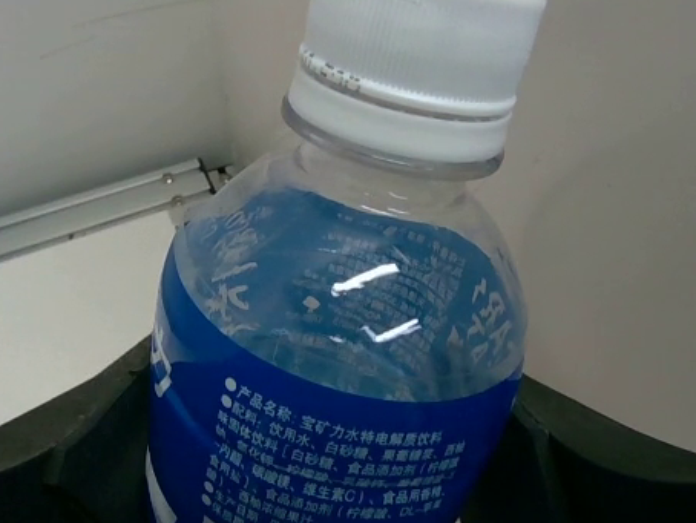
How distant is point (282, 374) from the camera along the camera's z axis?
2.91 inches

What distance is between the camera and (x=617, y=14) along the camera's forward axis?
0.181m

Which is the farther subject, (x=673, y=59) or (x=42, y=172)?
(x=42, y=172)

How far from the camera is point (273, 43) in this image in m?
0.428

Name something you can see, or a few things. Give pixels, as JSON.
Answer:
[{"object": "clear blue-labelled bottle", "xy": [341, 342]}]

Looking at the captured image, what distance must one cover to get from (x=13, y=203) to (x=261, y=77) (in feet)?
0.881

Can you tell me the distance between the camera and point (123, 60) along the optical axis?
1.586 ft

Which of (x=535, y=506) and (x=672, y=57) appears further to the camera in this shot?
(x=672, y=57)

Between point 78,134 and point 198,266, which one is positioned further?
point 78,134

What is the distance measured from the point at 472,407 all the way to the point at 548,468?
0.013 metres

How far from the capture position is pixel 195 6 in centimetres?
47.5

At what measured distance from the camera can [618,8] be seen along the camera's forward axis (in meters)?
0.180

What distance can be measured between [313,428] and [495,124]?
0.152 feet

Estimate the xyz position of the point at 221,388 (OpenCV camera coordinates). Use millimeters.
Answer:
(-16, 17, 78)

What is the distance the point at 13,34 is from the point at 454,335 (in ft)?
1.521

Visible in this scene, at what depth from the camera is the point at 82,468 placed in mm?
83

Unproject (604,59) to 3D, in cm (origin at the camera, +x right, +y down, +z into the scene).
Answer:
(8.0, -6.3, 19.1)

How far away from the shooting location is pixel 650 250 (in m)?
0.210
